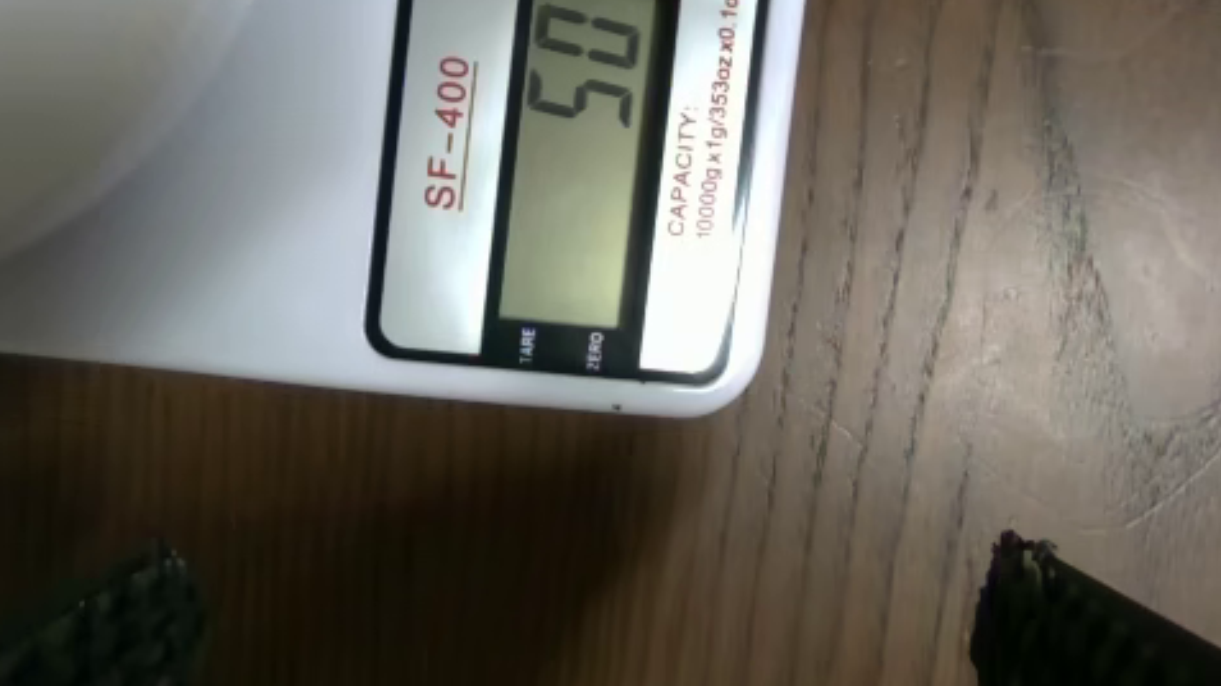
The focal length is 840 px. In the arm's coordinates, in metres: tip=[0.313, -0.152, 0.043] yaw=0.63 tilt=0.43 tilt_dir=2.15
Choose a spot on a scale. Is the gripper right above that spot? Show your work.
Scale: at (287, 111)
Where the gripper would land: (584, 485)
Gap right in the image ~ -0.043 m
Gap up in the image ~ 0.061 m
Image right, in the arm's axes = (cos(yaw), sin(yaw)) = (cos(0.63), sin(0.63)) = (0.808, 0.589)
Image up, in the arm's axes = (-sin(yaw), cos(yaw)) = (-0.589, 0.808)
Move = gap right * image right + gap up * image up = -0.043 * (0.808, 0.589) + 0.061 * (-0.589, 0.808) = (-0.071, 0.024) m
Target = tip + move = (0.313, -0.152) + (-0.071, 0.024) = (0.242, -0.128) m
Length of the move = sqrt((-0.071)**2 + 0.024**2) = 0.075 m
Lined up (within 0.02 m)? 0.075 >= 0.02, so no
